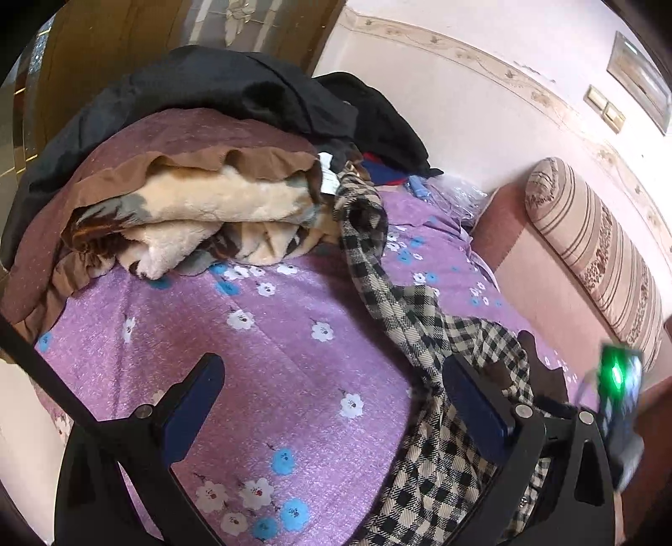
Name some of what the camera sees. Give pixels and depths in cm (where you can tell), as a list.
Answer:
- striped bolster pillow (596, 260)
- pink headboard (542, 278): 47.7 cm
- checked coat (424, 336): 23.8 cm
- purple flowered bedsheet (261, 348): 21.2 cm

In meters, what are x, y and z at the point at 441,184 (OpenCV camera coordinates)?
(0.305, -0.275, 0.655)

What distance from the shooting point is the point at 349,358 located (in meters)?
0.242

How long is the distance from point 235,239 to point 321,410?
0.173 m

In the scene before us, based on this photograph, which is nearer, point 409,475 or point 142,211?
point 142,211

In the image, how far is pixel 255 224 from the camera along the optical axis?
23.6 centimetres

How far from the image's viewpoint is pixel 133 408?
128 millimetres

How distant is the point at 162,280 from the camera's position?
8.29 inches

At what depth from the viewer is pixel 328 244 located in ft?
1.161

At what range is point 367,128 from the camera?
0.528 metres

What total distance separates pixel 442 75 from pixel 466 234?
0.587m

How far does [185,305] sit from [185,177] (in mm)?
117

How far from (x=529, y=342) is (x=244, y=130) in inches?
20.29

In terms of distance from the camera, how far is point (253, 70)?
188 mm

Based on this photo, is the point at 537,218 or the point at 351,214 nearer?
the point at 351,214

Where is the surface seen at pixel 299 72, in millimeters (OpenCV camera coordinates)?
(-42, -250, 235)

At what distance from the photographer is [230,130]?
0.593 ft

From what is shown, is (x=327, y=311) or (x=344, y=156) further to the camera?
(x=344, y=156)
